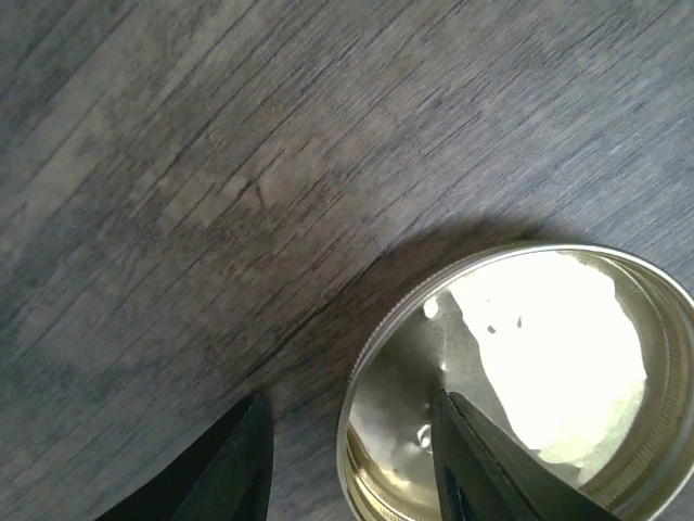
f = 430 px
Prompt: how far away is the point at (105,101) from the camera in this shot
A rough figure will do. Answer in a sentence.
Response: It's roughly 8 cm from the lens.

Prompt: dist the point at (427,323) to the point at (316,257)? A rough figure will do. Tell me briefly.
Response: Estimated: 3 cm.

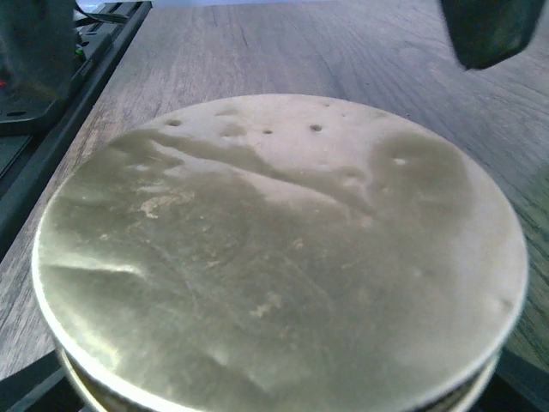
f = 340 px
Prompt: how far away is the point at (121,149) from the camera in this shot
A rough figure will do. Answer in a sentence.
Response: It's roughly 7 cm from the lens.

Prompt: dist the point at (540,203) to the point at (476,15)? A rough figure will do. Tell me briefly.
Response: Estimated: 13 cm.

